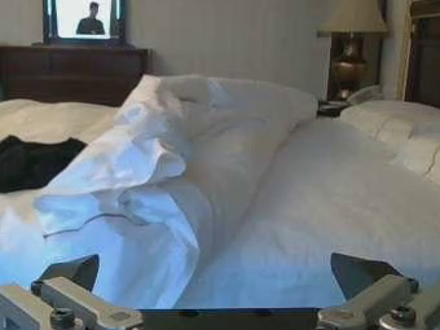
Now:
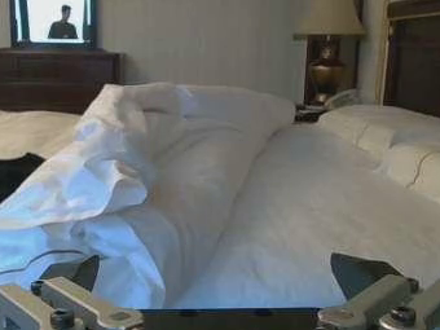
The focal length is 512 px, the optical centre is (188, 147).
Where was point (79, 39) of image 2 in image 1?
[106, 35]
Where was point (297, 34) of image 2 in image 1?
[321, 31]
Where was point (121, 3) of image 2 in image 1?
[149, 0]
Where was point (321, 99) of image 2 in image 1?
[344, 95]
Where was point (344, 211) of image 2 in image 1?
[361, 195]
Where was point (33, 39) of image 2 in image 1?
[61, 35]
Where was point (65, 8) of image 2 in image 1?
[93, 5]
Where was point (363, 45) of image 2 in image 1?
[386, 43]
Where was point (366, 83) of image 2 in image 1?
[389, 79]
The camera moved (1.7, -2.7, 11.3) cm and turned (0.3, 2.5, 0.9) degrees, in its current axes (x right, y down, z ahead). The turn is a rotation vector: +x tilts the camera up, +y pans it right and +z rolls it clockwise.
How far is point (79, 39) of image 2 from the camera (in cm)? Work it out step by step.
Match in image 1: (106, 35)
Lens distortion: small
Corrected for the turn = (106, 35) rotated by (-0.3, -2.5, -0.9) degrees = (81, 38)
Disparity in x = 81 - 79 = 2 px, too small to triangulate
Depth ≈ 417.9 cm
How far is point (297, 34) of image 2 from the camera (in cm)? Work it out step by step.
Match in image 1: (321, 31)
Lens distortion: small
Corrected for the turn = (321, 31) rotated by (-0.3, -2.5, -0.9) degrees = (295, 33)
Disparity in x = 295 - 297 = -2 px, too small to triangulate
Depth ≈ 304.9 cm
